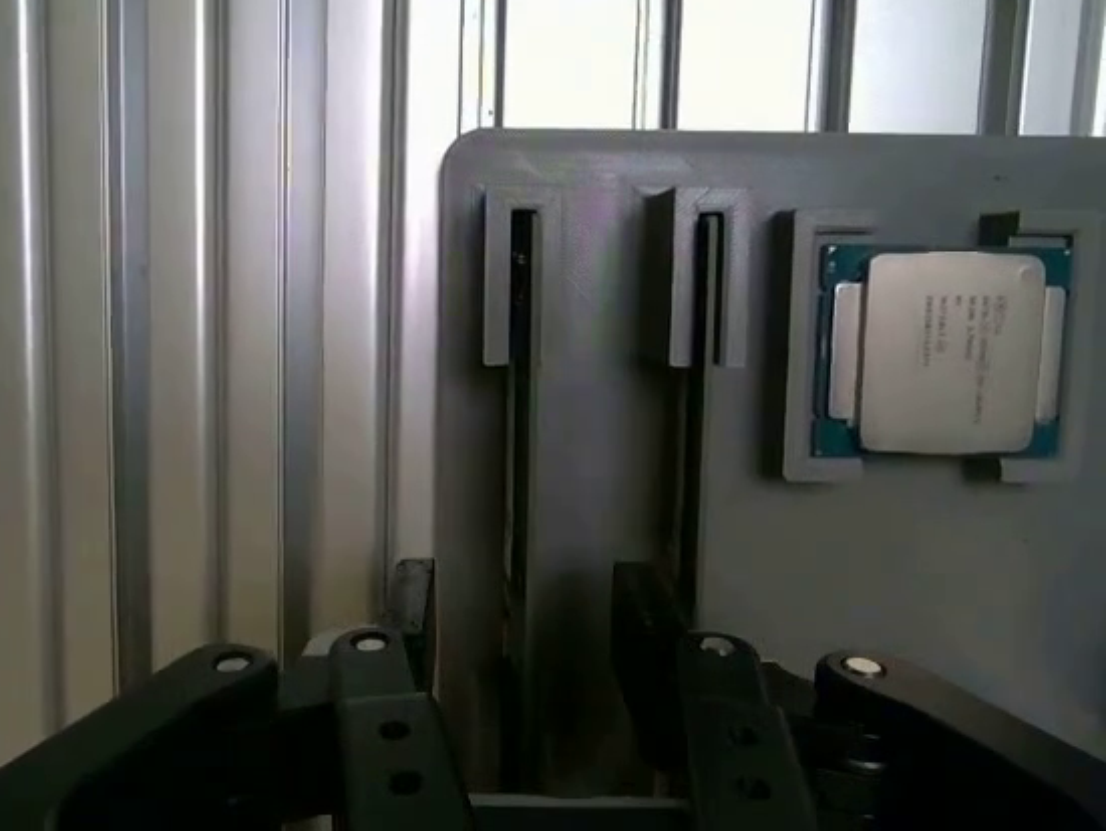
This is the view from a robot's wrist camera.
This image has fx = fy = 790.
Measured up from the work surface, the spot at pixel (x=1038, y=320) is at 0.9 inches.
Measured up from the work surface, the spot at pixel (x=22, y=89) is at 0.0 inches.
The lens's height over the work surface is 7.2 inches.
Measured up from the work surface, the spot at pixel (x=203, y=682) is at 3.7 inches.
